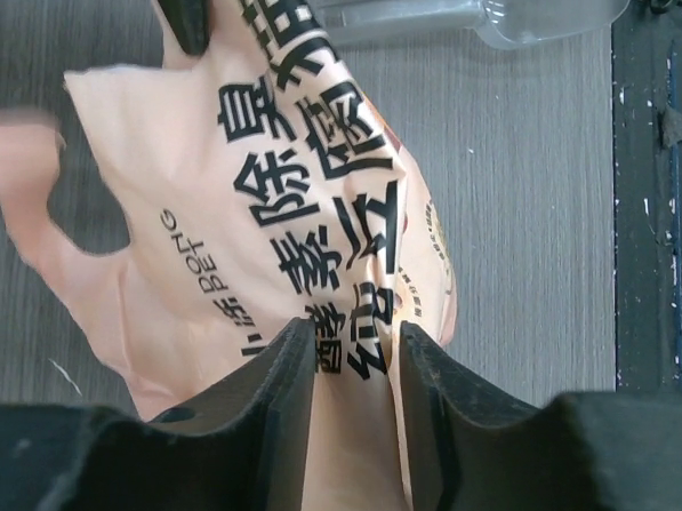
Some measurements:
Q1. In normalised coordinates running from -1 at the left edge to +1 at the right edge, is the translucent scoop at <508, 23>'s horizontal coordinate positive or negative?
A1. positive

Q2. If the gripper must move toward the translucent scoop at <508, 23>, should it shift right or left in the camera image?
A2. right

